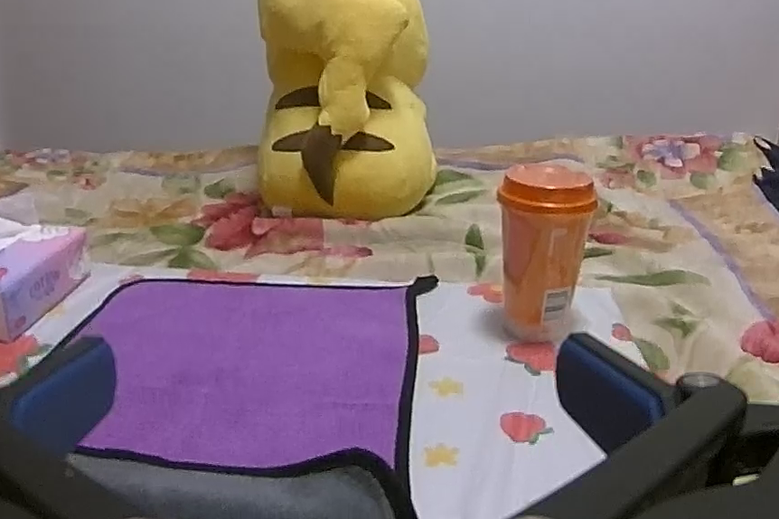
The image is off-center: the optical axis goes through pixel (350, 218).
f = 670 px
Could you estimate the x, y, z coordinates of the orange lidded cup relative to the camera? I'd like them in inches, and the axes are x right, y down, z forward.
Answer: 6.2, 2.3, 19.8
